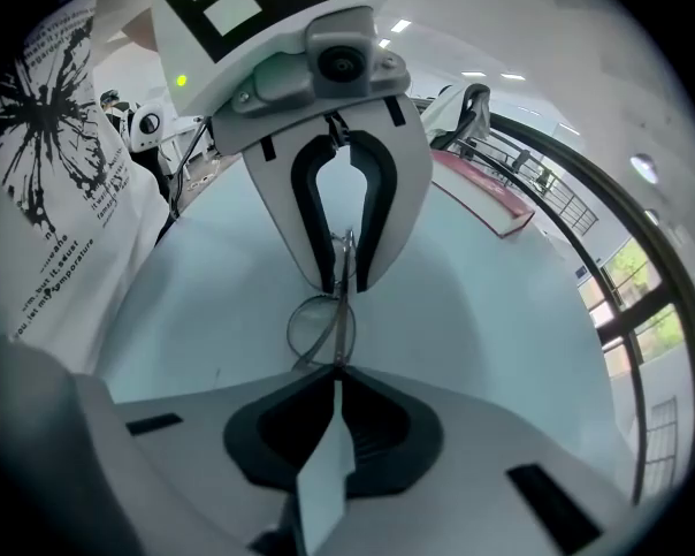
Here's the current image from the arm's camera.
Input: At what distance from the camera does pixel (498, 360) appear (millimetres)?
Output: around 126 mm
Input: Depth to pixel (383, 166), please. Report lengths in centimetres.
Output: around 8 cm
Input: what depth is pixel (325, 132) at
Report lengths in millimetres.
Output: around 76 mm
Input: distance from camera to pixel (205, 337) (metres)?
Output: around 0.12 m
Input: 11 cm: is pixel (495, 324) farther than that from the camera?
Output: yes
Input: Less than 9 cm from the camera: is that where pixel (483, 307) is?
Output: no
